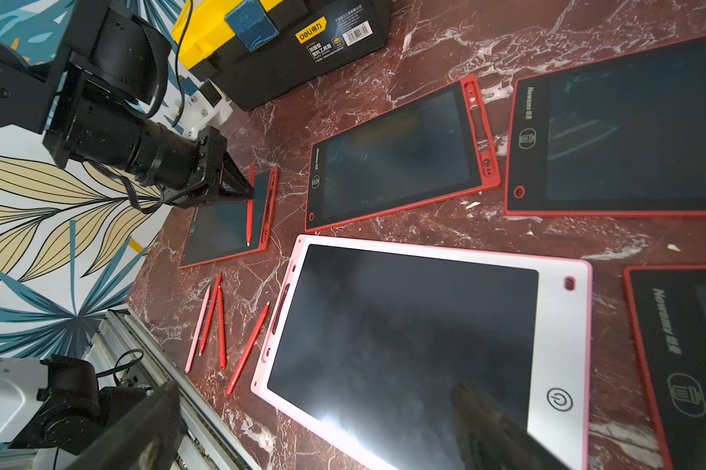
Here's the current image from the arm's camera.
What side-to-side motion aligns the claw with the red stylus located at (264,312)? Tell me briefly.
Close to 6.6 centimeters to the left.
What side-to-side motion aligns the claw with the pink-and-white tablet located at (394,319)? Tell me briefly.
Close to 7.6 centimeters to the right.
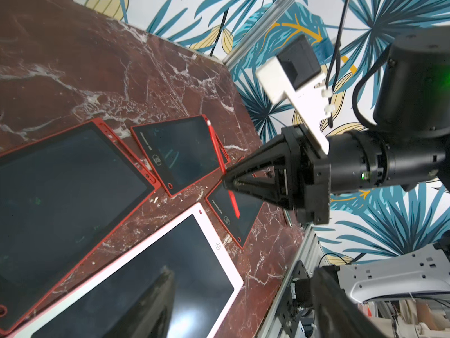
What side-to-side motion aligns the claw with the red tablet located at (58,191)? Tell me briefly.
Close to 23.3 centimeters to the left.
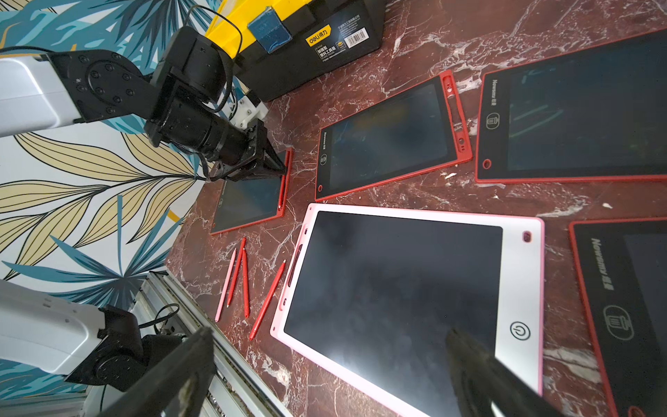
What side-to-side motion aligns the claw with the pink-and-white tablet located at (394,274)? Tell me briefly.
Close to 7.4 centimeters to the right.
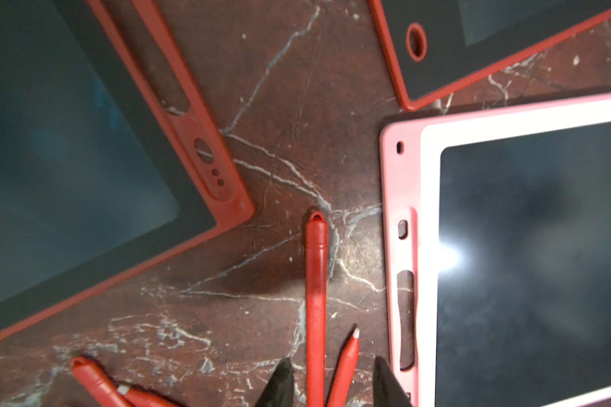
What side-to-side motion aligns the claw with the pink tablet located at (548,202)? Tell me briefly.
Close to 10.3 centimeters to the right.
